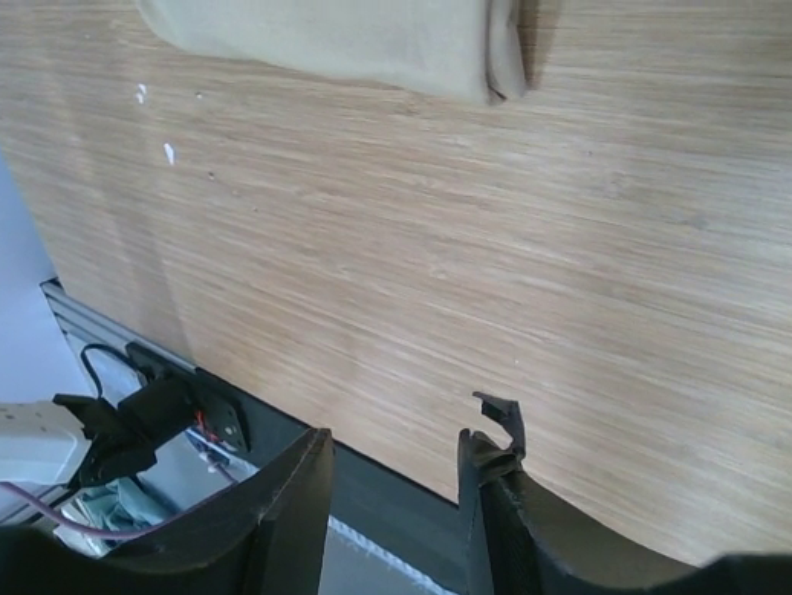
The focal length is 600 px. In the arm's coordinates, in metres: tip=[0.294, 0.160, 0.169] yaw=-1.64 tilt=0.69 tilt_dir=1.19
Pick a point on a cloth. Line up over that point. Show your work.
Cloth: at (454, 49)
Going straight down, the gripper lands at: (635, 223)
Offset right in the image ≈ -0.085 m
Offset up in the image ≈ 0.056 m
Image right, in the arm's axes = (cos(yaw), sin(yaw)) = (cos(-1.64), sin(-1.64)) = (-0.069, -0.998)
Image up, in the arm's axes = (-sin(yaw), cos(yaw)) = (0.998, -0.069)
Move = offset right × image right + offset up × image up = -0.085 × (-0.069, -0.998) + 0.056 × (0.998, -0.069) = (0.062, 0.081) m
Target = tip + move = (0.294, 0.160) + (0.062, 0.081) = (0.356, 0.241) m
Length of the move = √(0.062² + 0.081²) = 0.102 m
Lined up already (within 0.02 m)? 0.102 ≥ 0.02, so no
